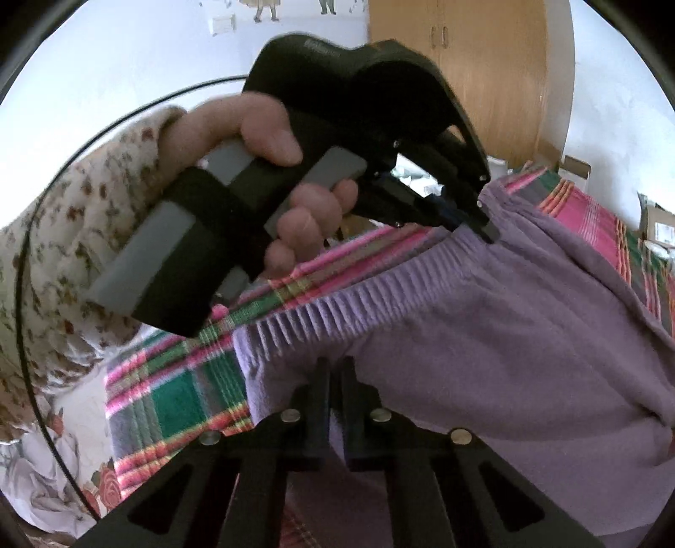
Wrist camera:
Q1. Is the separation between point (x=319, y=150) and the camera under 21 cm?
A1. Yes

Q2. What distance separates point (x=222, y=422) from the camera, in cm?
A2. Around 13 cm.

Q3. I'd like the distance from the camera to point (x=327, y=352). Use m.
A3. Looks like 0.15 m.

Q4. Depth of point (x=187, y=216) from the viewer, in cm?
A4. Its depth is about 7 cm.

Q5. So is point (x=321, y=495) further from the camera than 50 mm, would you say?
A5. Yes

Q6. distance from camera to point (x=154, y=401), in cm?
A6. Estimated at 14 cm.

